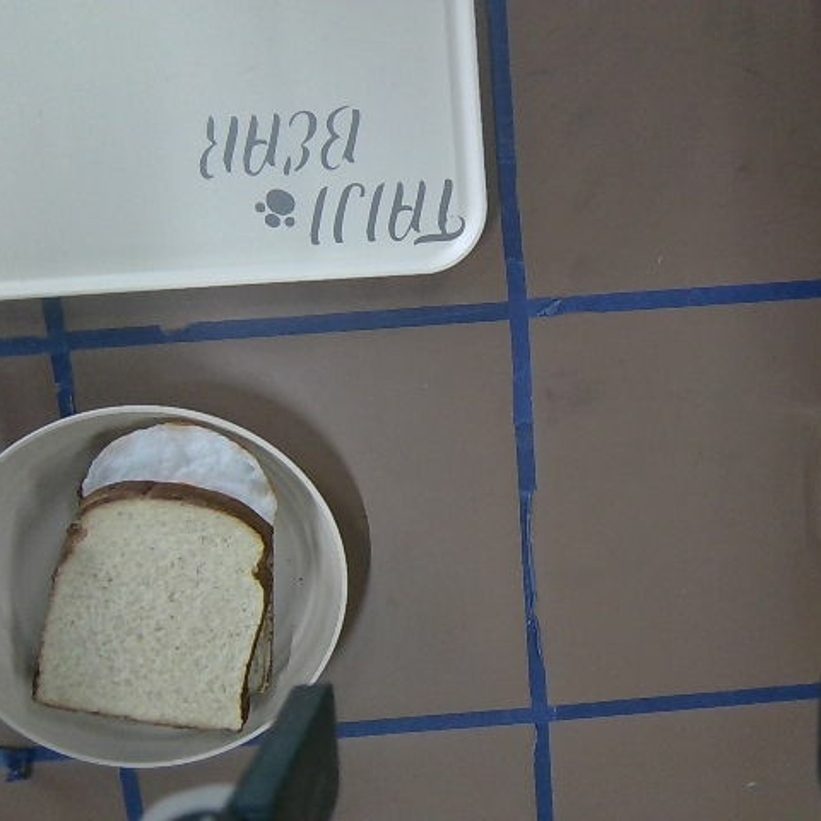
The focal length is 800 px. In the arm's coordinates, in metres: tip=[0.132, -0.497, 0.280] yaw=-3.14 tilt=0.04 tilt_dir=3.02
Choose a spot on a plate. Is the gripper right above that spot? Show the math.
Plate: pixel (21, 500)
Where the gripper would land: (515, 455)
Gap right in the picture ≈ -0.272 m
Gap up in the picture ≈ -0.018 m
Picture right, in the arm's axes = (cos(yaw), sin(yaw)) = (cos(-3.14), sin(-3.14)) = (-1.000, -0.002)
Picture up, in the arm's axes = (-sin(yaw), cos(yaw)) = (0.002, -1.000)
Move = gap right · picture right + gap up · picture up = -0.272 · (-1.000, -0.002) + (-0.018) · (0.002, -1.000) = (0.272, 0.019) m
New position = tip + move = (0.132, -0.497) + (0.272, 0.019) = (0.404, -0.478) m
Distance to move = √(0.272² + 0.019²) = 0.273 m
Lined up (within 0.02 m)? 0.273 ≥ 0.02, so no
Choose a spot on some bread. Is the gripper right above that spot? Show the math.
Bread: pixel (161, 580)
Where the gripper would land: (515, 455)
Gap right in the picture ≈ -0.180 m
Gap up in the picture ≈ -0.051 m
Picture right, in the arm's axes = (cos(yaw), sin(yaw)) = (cos(-3.14), sin(-3.14)) = (-1.000, -0.002)
Picture up, in the arm's axes = (-sin(yaw), cos(yaw)) = (0.002, -1.000)
Move = gap right · picture right + gap up · picture up = -0.180 · (-1.000, -0.002) + (-0.051) · (0.002, -1.000) = (0.180, 0.051) m
New position = tip + move = (0.132, -0.497) + (0.180, 0.051) = (0.312, -0.446) m
Distance to move = √(0.180² + 0.051²) = 0.187 m
Lined up (within 0.02 m)? 0.187 ≥ 0.02, so no
